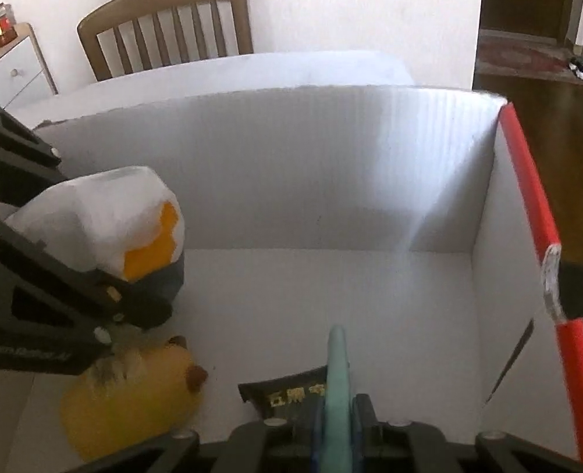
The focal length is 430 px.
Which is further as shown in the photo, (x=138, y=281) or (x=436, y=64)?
(x=436, y=64)

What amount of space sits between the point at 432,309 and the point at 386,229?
0.179ft

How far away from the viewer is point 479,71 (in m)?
2.03

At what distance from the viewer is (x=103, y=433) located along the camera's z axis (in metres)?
0.16

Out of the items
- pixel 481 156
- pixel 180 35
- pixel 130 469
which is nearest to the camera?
pixel 130 469

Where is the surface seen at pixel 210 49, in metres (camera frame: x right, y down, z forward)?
(-0.232, -0.527, 1.125)

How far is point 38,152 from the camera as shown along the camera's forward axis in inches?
6.71

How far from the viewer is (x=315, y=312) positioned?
24.0 cm

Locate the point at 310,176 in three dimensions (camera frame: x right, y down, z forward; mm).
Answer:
(10, -33, 235)

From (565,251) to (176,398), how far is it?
1.38 metres

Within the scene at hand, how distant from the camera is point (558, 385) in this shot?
100mm

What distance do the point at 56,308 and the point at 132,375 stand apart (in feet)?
0.22

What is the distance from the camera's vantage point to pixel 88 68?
1.19 meters

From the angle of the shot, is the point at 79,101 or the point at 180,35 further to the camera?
the point at 180,35

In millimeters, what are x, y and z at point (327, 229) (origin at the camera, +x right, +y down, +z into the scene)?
(22, -4, 260)

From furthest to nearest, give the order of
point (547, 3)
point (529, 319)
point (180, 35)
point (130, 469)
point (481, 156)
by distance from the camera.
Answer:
point (547, 3), point (180, 35), point (481, 156), point (529, 319), point (130, 469)

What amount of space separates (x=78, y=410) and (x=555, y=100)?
233.1 centimetres

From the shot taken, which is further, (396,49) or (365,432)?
(396,49)

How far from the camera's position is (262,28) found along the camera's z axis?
3.620 ft

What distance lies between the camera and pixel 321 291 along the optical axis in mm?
250

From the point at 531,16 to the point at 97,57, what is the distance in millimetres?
2554

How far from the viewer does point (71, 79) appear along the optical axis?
1210mm

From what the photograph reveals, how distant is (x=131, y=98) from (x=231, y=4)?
667mm
